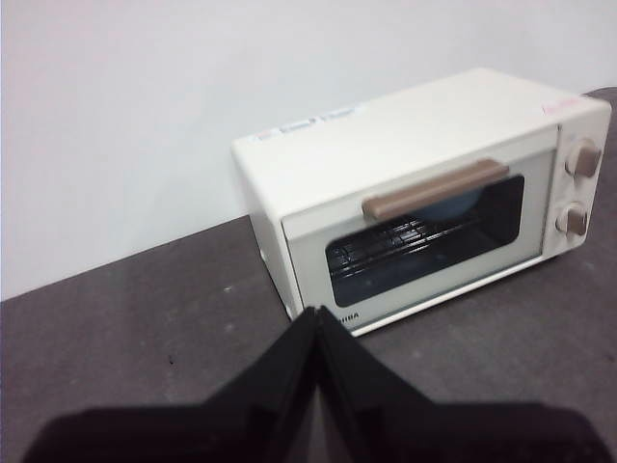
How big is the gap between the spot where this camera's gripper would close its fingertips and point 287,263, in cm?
27.9

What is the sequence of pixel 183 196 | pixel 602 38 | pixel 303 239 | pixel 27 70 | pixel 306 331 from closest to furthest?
pixel 306 331
pixel 303 239
pixel 27 70
pixel 183 196
pixel 602 38

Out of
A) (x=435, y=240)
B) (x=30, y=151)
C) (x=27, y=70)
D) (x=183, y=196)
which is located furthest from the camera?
(x=183, y=196)

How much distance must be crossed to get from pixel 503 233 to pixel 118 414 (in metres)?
0.48

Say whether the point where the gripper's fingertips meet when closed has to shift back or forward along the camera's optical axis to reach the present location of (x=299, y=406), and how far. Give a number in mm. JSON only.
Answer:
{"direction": "back", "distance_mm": 29}

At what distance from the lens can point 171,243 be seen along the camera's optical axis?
0.75 m

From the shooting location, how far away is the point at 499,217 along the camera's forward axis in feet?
1.53

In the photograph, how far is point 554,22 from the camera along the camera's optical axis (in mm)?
838

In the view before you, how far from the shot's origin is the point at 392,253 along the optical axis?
17.47 inches

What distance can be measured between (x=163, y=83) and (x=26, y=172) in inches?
9.18

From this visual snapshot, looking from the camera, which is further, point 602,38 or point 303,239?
point 602,38

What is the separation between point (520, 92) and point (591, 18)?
54.6cm

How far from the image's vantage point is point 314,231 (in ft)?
1.29

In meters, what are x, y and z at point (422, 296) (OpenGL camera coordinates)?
(0.120, -0.072, -0.491)

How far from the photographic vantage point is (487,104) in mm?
490

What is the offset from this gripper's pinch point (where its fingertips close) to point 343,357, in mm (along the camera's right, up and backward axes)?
(5, 2, 27)

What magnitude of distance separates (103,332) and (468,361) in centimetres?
46.9

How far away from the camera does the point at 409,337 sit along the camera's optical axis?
502mm

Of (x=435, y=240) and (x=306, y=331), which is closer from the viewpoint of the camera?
(x=306, y=331)

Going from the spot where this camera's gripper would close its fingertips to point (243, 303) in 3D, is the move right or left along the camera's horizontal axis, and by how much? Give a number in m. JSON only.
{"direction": "left", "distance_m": 0.100}

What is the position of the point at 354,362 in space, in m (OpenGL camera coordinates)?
(0.008, -0.028, -0.094)

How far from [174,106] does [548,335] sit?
1.911 feet

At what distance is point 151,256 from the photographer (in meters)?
0.73

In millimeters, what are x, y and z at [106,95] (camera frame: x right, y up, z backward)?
(-298, 194, -628)

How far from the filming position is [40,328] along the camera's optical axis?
62.5 cm

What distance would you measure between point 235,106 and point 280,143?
0.745 feet

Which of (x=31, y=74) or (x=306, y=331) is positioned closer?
(x=306, y=331)
